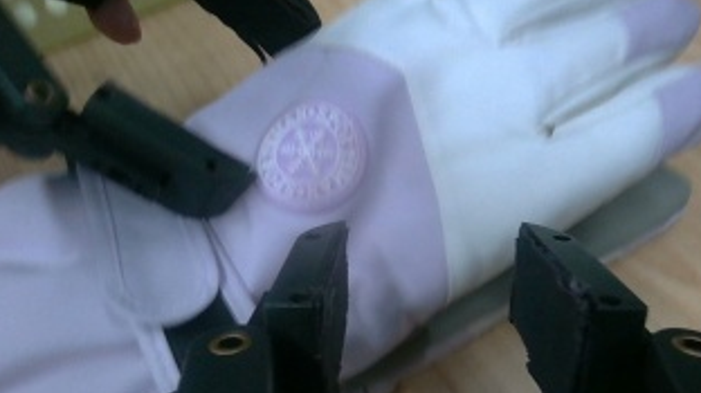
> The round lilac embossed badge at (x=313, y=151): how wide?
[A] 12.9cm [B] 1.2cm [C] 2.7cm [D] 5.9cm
C
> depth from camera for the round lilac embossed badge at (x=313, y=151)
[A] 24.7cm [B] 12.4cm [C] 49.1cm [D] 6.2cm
B
